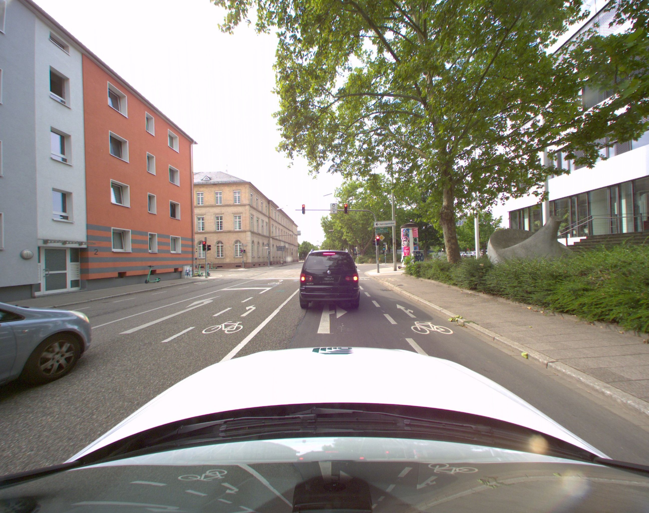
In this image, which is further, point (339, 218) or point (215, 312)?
point (339, 218)

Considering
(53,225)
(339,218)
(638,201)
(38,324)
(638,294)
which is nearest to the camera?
(38,324)

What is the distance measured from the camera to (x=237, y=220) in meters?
39.0

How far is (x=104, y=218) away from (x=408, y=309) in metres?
16.4

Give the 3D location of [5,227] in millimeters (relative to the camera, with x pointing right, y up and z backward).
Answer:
(-12422, 1027, -9311)

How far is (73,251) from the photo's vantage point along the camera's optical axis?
12.3 m

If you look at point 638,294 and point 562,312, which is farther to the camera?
point 562,312

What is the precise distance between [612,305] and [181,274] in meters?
23.5

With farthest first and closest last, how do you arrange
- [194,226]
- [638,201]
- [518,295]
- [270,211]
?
[270,211]
[194,226]
[638,201]
[518,295]

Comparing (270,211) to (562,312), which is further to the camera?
(270,211)

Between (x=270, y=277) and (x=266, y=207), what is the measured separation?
33.9 metres

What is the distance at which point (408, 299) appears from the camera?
8.53m

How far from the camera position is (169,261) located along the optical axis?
61.4ft

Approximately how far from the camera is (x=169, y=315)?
6.57 meters

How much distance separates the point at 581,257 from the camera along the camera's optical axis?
210 inches

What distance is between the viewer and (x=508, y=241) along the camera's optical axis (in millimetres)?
8796

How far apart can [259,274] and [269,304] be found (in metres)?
15.6

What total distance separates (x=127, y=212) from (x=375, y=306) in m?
16.3

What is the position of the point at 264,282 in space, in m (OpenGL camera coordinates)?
(-4.04, -1.68, -15.14)

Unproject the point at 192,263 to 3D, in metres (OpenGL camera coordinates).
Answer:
(-12.20, -0.78, -21.71)

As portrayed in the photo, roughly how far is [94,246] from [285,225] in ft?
182

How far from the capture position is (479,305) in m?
6.55

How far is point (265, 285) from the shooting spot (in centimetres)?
1300
